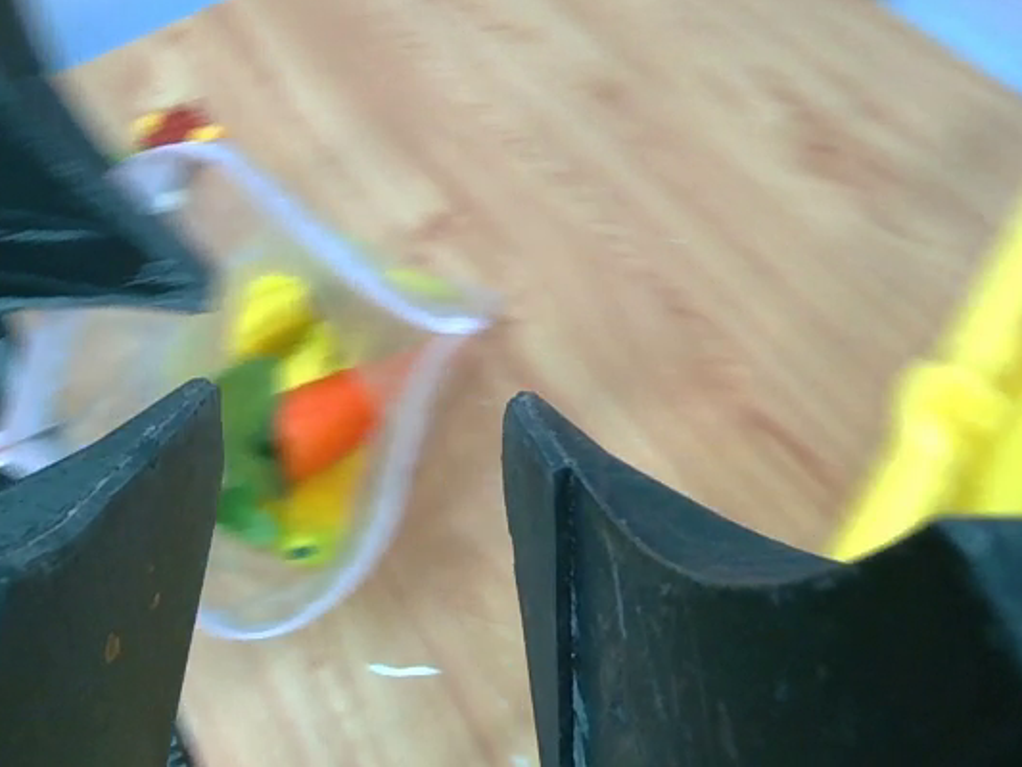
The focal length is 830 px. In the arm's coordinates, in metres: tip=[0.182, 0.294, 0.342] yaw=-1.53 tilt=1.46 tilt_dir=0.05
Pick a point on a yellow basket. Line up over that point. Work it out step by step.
Yellow basket: at (967, 426)
Going straight down, the gripper lands at: (427, 683)
Error right in the picture ≈ 0.161 m
Error up in the picture ≈ 0.030 m
Picture right, in the arm's axes = (cos(yaw), sin(yaw)) = (cos(-1.53), sin(-1.53)) = (0.041, -0.999)
Picture up, in the arm's axes = (-sin(yaw), cos(yaw)) = (0.999, 0.041)
Move = error right · picture right + error up · picture up = 0.161 · (0.041, -0.999) + 0.030 · (0.999, 0.041) = (0.037, -0.160) m
Target = tip + move = (0.182, 0.294) + (0.037, -0.160) = (0.219, 0.134) m
Distance to move = √(0.037² + (-0.160)²) = 0.164 m
Lined up before moving (within 0.02 m)? 0.164 ≥ 0.02, so no
